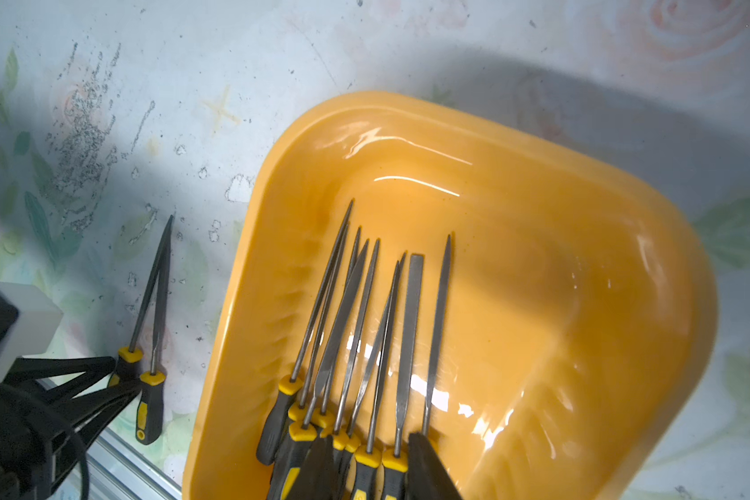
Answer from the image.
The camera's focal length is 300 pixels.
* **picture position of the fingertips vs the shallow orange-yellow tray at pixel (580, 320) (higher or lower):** lower
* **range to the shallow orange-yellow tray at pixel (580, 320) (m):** 0.150
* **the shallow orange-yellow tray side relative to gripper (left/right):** right
